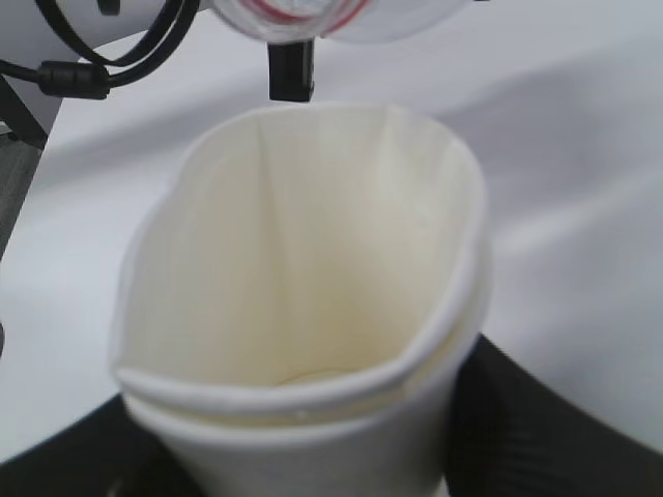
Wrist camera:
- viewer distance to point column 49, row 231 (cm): 37.3
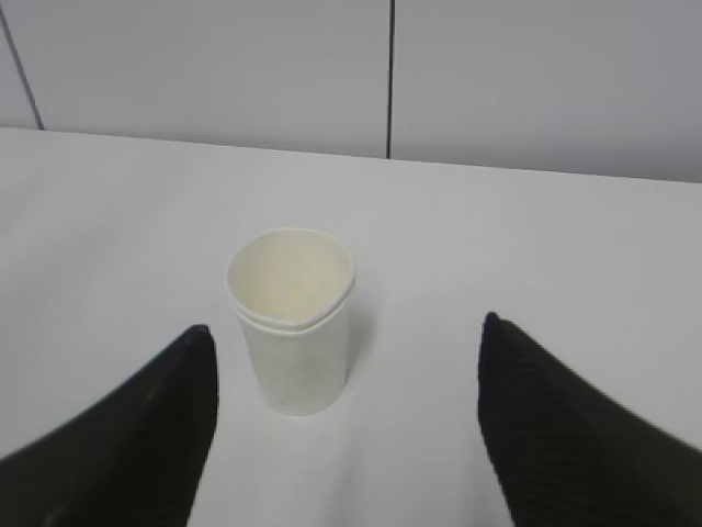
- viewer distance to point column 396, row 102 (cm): 54.2
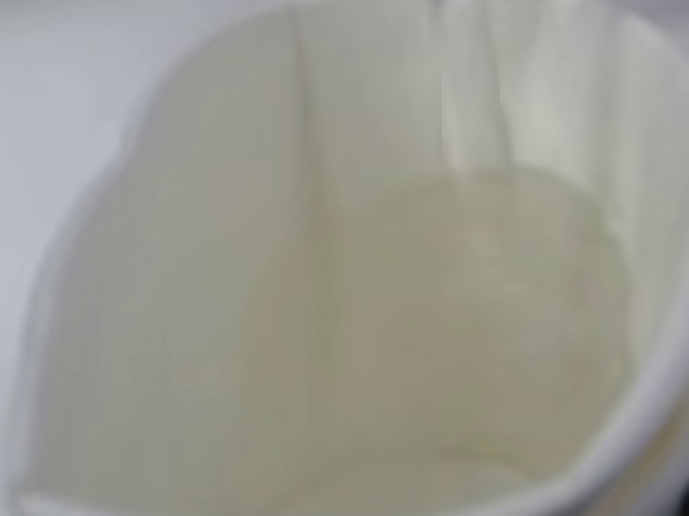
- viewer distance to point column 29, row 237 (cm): 30.8
